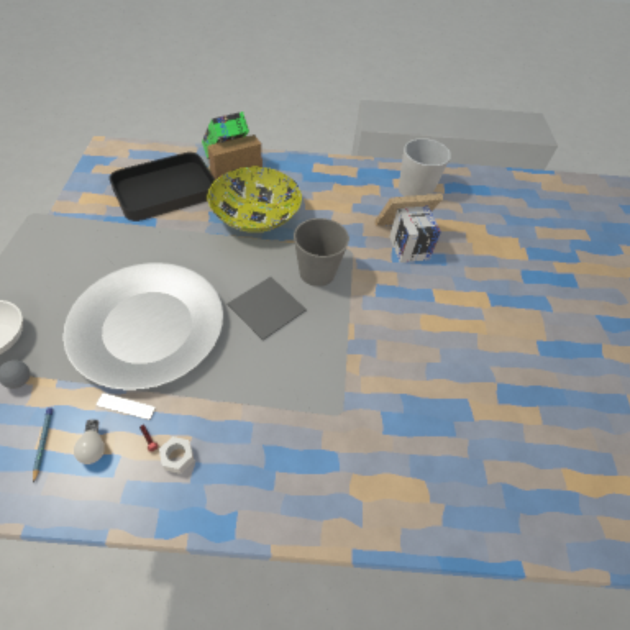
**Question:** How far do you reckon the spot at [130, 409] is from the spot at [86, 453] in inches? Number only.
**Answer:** 3.3

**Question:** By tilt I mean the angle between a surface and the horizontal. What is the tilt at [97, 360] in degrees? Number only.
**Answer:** 19

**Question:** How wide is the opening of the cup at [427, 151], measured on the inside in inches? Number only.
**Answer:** 3.3

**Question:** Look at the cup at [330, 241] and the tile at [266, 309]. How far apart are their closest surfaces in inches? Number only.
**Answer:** 1.5

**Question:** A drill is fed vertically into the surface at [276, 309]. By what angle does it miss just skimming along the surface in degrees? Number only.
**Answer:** 90

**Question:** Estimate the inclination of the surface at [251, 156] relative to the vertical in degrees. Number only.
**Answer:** 1

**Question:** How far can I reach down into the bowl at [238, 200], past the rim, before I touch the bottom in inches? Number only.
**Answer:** 1.8

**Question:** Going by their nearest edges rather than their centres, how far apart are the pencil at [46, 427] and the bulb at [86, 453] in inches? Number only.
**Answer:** 1.8

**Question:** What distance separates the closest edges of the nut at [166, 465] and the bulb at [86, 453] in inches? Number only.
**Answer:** 2.8

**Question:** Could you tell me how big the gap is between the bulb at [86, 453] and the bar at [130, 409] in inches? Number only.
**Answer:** 1.0

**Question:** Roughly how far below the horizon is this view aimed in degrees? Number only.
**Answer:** 54

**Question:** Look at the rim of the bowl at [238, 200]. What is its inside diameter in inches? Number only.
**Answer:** 6.8

